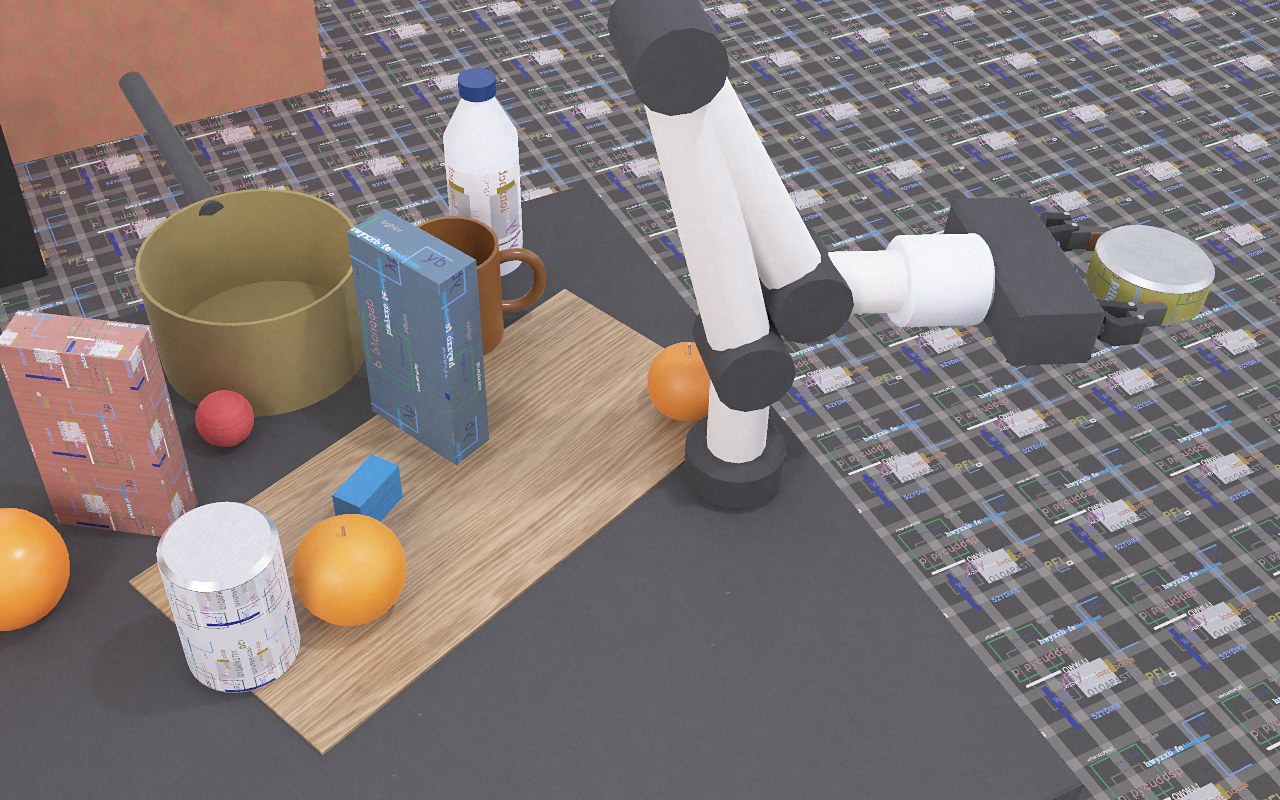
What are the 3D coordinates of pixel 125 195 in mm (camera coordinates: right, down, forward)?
(-958, -381, 2912)

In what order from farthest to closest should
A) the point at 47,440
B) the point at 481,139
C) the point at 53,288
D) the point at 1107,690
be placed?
the point at 53,288 > the point at 1107,690 > the point at 481,139 > the point at 47,440

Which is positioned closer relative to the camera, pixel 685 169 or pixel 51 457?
pixel 685 169

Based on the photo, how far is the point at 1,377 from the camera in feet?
4.059

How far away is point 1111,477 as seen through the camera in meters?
2.417

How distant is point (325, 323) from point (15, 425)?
0.254 metres

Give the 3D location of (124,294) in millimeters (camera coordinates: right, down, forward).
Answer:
(-891, -182, 2703)

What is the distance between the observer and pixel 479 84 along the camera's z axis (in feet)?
4.031

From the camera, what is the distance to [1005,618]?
221.2 cm

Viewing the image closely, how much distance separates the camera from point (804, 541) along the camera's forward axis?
3.686 feet

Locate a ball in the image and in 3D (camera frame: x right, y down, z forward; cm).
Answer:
(224, 418), at (-30.7, 1.4, 115.5)

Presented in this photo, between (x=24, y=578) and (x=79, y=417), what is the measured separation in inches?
4.37

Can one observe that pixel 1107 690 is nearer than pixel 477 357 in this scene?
No

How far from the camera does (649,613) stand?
42.27 inches

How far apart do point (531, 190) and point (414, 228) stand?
186.9cm

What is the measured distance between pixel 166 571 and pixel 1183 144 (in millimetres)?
2603

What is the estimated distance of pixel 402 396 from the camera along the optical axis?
116.6cm

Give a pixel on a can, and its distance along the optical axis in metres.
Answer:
(230, 596), 0.949 metres

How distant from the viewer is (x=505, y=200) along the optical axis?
128.9cm
